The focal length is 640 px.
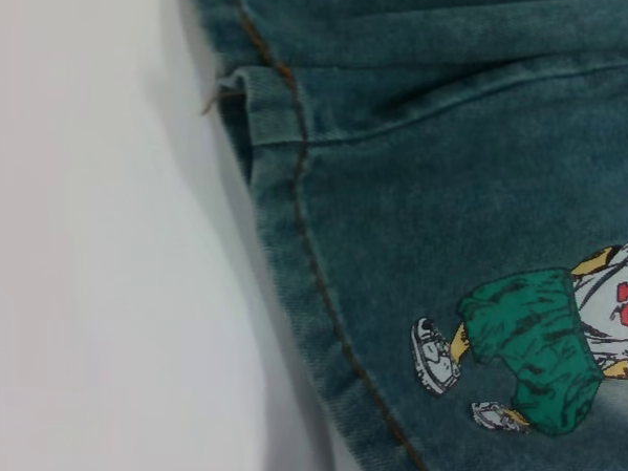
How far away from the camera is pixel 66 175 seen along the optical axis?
16.7 cm

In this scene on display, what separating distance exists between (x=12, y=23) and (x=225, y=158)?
0.06m

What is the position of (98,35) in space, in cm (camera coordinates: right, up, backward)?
(-5.8, 5.4, -17.3)

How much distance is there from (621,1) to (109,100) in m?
0.18

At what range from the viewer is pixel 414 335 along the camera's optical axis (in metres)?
0.19

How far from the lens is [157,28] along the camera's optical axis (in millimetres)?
181

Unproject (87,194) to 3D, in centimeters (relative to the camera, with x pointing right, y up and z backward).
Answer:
(-5.9, 1.1, -16.8)

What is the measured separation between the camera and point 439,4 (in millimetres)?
201

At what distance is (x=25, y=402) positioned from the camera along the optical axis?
157 mm

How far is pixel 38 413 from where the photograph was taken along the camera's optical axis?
0.16 meters

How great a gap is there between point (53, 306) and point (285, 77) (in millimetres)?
86

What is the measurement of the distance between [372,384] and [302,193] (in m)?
0.06

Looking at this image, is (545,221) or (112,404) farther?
(545,221)

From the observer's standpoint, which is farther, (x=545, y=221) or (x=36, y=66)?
(x=545, y=221)

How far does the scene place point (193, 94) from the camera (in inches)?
7.21

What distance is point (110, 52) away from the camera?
175mm

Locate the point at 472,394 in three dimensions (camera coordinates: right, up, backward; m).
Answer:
(0.049, -0.050, -0.200)

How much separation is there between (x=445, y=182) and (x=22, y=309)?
0.13m

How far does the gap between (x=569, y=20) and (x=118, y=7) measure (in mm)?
145

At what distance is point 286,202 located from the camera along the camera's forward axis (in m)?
0.18
